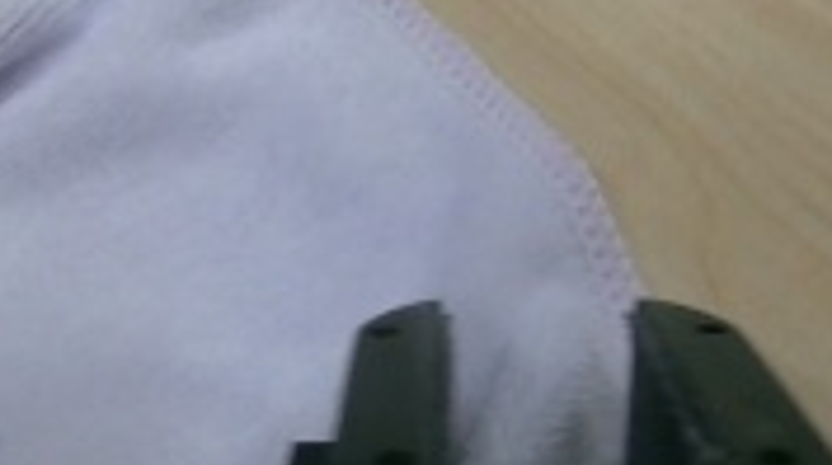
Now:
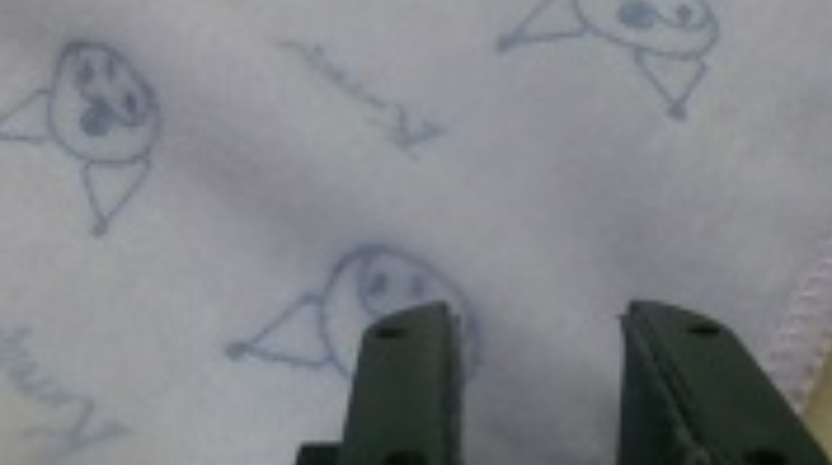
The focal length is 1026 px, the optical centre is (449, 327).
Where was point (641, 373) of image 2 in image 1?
on the gripper
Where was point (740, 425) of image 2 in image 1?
on the gripper
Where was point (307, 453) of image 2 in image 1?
on the gripper
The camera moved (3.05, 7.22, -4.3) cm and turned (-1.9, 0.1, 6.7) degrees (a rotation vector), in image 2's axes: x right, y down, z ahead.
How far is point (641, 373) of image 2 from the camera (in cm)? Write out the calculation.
In image 1: it moves with the camera, so can't triangulate
Depth ~ 8.7 cm
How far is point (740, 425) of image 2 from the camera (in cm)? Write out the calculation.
In image 1: it moves with the camera, so can't triangulate
Depth ~ 7.5 cm
